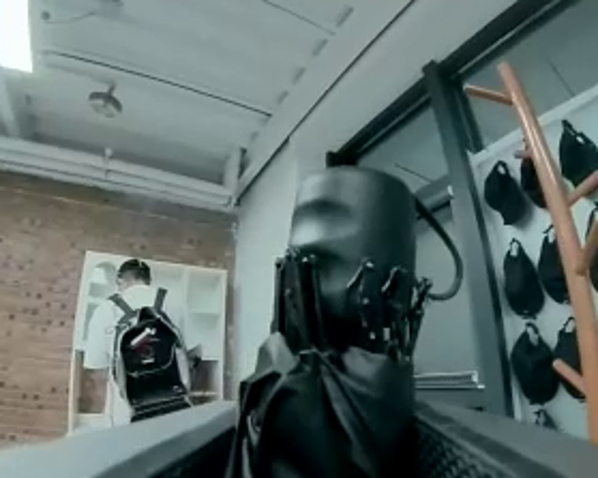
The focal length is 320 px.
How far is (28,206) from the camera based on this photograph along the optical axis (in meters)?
2.15

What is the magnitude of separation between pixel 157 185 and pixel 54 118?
3.129ft

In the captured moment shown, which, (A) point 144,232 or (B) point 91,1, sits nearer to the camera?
(B) point 91,1

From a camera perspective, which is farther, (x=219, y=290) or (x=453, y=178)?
(x=219, y=290)

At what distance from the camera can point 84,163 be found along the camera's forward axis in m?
2.11

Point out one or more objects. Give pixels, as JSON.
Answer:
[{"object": "handle", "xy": [455, 258]}]

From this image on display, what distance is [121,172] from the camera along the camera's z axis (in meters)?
2.22

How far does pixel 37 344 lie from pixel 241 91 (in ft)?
7.26

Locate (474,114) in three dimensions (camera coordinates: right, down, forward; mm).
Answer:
(838, -609, 1384)

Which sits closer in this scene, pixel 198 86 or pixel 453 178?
pixel 453 178

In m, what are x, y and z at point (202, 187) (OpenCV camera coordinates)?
(-0.742, -0.394, 2.463)

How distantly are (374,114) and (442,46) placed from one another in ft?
1.87

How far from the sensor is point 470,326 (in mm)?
1107

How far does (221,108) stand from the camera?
2174mm

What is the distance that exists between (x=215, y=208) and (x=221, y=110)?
866 mm

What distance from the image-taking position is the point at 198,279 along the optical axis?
234.0cm

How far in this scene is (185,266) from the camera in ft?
7.61

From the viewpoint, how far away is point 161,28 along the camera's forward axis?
5.101ft
